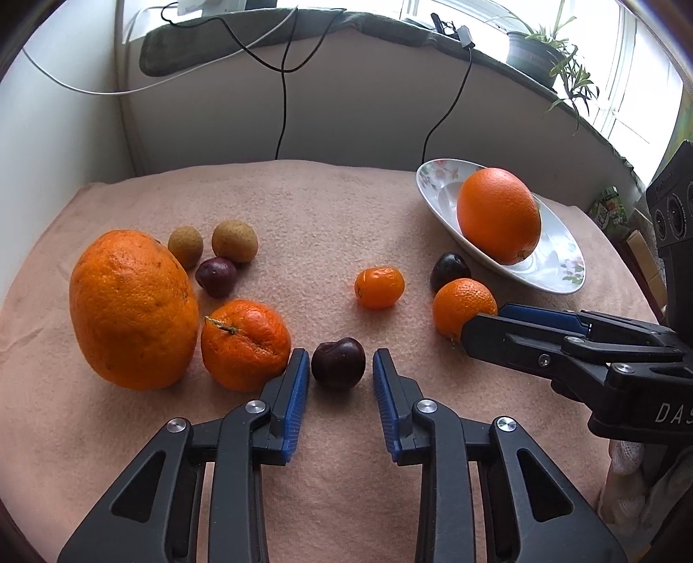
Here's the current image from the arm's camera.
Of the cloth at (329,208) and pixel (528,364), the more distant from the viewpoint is the cloth at (329,208).
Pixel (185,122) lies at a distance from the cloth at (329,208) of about 304 millimeters.
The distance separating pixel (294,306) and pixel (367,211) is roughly 105 millimeters.
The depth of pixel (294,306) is 143 millimeters.
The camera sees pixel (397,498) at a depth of 84 millimeters.
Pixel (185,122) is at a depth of 291 millimeters.
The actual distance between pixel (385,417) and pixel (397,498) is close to 44 millimeters.
